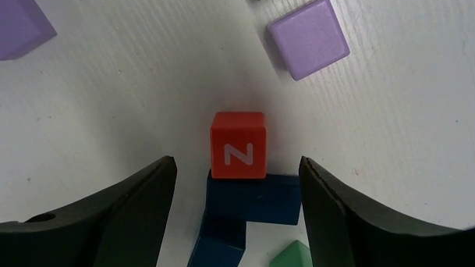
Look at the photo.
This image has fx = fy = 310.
When handing tools across in bottom-to-top image order, which of the lilac block located at (309, 37) or the blue block located at (217, 254) passes over last?
A) the blue block
B) the lilac block
Answer: B)
If the frame were rotated by two half-turns, where would the blue block located at (217, 254) sit relative to the lilac block located at (309, 37), left or right?
A) left
B) right
Answer: A)
If a robot told to pick up whichever of the lilac block located at (309, 37) or the blue block located at (217, 254) is on the left grabbed the wrong one, which did it grab?
A) the blue block
B) the lilac block
Answer: B)
